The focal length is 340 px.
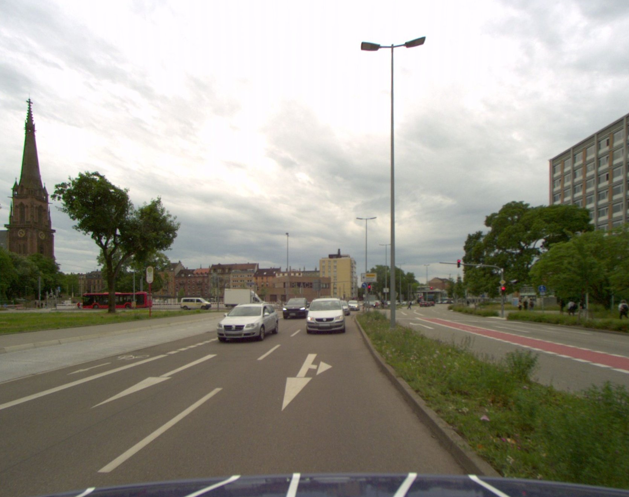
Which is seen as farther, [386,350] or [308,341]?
[308,341]

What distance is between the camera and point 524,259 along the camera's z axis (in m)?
61.8

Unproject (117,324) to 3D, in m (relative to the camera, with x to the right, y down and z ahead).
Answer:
(-11.27, 4.35, 18.58)

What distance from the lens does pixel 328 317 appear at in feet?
52.3

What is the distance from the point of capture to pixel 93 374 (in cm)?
770

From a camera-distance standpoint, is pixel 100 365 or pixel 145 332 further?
pixel 145 332

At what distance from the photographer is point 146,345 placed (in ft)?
41.4

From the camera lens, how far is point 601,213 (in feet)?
263

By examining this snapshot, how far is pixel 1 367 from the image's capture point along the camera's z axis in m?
8.30

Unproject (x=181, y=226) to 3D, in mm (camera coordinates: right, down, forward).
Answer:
(-11814, -1789, 30249)

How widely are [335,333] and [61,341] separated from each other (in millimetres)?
11246

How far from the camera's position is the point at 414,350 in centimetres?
959

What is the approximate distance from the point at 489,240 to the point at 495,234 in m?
1.30

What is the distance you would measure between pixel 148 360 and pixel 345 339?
7336 mm

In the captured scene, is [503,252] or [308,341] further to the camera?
[503,252]

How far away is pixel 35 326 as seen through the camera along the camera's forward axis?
15856 mm

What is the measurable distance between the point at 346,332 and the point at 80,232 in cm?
2305

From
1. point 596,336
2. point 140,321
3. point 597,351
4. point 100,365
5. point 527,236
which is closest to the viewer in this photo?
point 100,365

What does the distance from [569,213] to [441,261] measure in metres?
37.8

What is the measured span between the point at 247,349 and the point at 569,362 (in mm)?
9650

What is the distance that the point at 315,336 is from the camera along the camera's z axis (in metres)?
15.0

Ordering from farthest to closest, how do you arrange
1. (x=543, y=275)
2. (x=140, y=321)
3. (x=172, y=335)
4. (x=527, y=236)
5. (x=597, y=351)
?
1. (x=527, y=236)
2. (x=543, y=275)
3. (x=140, y=321)
4. (x=172, y=335)
5. (x=597, y=351)

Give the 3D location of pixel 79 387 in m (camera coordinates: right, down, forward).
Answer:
(-4.85, 2.84, 6.44)
